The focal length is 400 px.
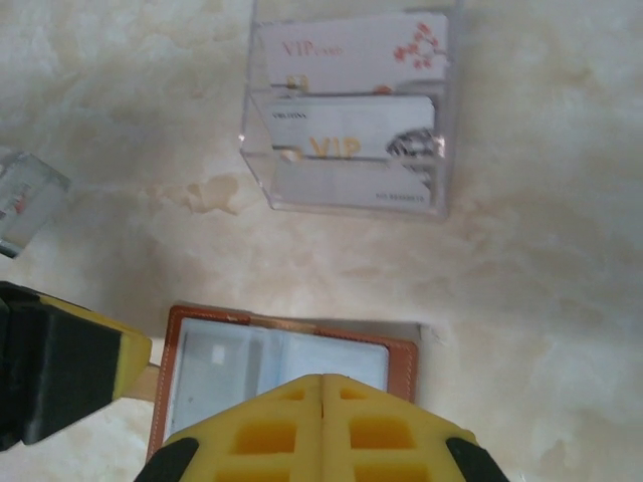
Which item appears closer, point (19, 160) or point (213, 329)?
point (19, 160)

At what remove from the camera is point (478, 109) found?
215 millimetres

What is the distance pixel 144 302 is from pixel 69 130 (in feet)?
0.547

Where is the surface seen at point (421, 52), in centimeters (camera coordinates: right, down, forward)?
(4.6, -8.9, 18.1)

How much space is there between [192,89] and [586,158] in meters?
0.252

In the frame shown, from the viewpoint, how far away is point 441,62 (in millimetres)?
180

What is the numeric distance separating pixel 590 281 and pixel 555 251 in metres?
0.020

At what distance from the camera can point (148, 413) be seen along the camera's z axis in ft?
0.827

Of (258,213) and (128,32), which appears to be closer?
(258,213)

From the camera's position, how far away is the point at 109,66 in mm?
317

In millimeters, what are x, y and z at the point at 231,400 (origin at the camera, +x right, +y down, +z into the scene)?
(-51, 88, 223)

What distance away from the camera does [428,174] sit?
0.196 m

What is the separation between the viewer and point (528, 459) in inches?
7.15

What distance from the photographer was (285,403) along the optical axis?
0.076 metres

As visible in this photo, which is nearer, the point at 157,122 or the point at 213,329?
the point at 213,329

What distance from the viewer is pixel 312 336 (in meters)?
0.213

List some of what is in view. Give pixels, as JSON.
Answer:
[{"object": "clear stand", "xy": [352, 195]}]

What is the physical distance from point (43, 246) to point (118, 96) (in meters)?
0.131
